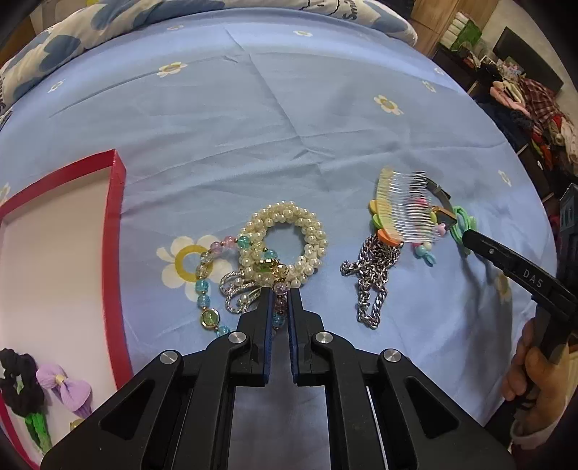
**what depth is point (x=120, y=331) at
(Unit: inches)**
4.0in

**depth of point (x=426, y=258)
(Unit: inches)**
6.5in

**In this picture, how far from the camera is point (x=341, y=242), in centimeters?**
16.0cm

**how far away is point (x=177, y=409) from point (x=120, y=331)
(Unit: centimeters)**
8.2cm

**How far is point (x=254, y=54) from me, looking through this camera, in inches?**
10.5in

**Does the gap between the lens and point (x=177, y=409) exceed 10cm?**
no

